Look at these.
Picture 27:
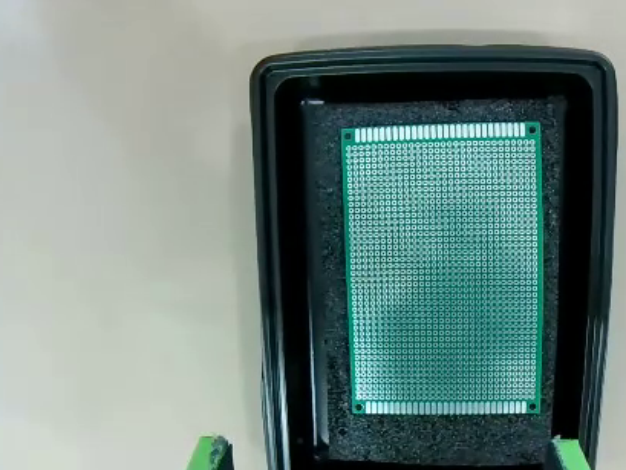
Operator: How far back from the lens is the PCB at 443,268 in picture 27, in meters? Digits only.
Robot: 0.213
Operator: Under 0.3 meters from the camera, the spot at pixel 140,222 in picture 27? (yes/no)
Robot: Yes.
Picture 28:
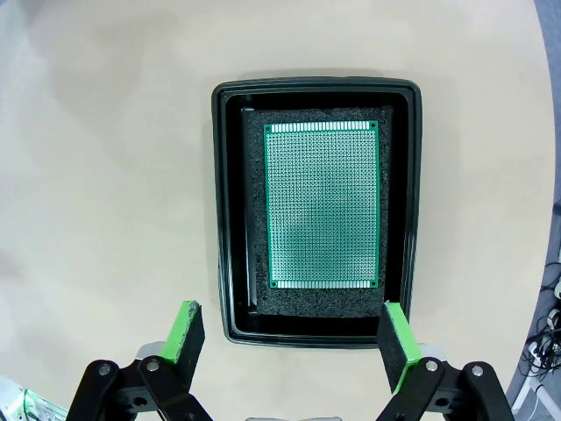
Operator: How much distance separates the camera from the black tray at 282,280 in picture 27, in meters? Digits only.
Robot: 0.217
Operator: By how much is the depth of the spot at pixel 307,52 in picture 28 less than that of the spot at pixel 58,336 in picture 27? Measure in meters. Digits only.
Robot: 0.062
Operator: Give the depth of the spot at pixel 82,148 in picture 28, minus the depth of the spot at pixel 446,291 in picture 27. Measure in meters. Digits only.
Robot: 0.039
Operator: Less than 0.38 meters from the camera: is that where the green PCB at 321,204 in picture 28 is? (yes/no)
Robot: Yes.
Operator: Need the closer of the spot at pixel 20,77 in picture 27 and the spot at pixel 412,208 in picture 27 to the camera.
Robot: spot at pixel 412,208 in picture 27
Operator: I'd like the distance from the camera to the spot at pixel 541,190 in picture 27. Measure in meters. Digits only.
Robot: 0.202
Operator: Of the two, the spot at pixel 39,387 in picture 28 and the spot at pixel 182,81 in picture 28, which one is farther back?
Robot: spot at pixel 39,387 in picture 28
